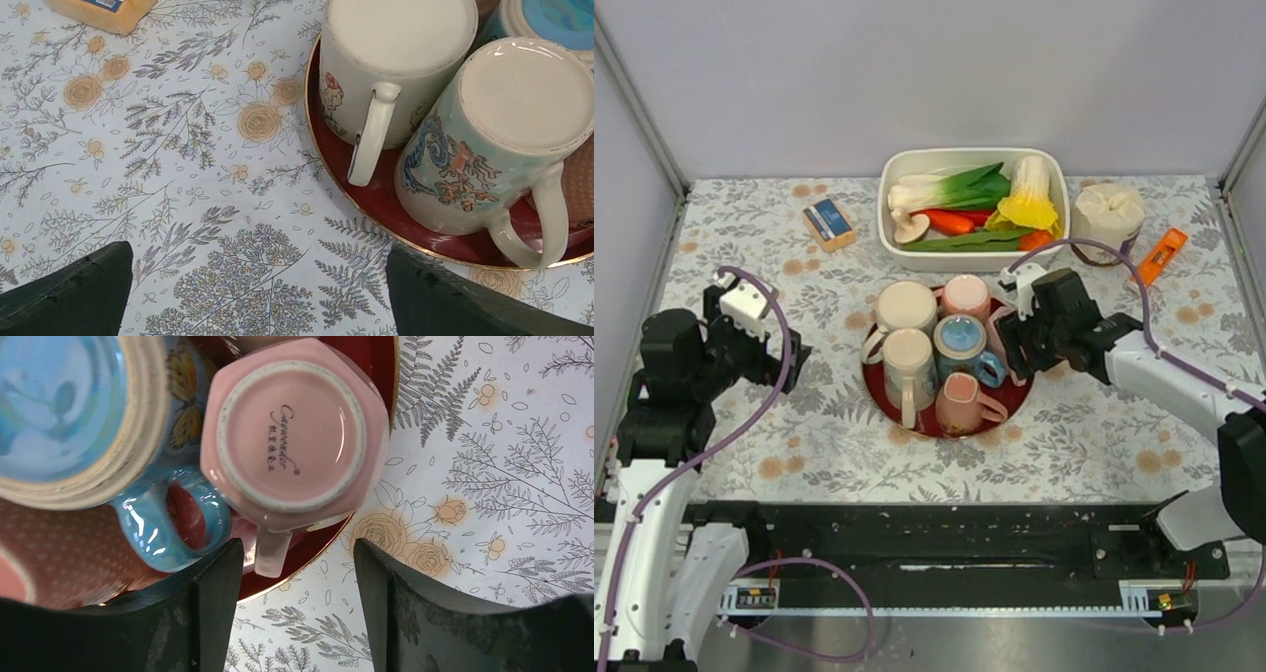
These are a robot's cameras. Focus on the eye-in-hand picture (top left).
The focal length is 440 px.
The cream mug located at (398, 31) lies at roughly 30 centimetres from the camera.
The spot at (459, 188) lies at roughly 29 centimetres from the camera.
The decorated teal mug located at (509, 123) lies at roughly 24 centimetres from the camera.
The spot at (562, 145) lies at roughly 24 centimetres from the camera.
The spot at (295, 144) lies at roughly 39 centimetres from the camera.
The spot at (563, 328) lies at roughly 8 centimetres from the camera.
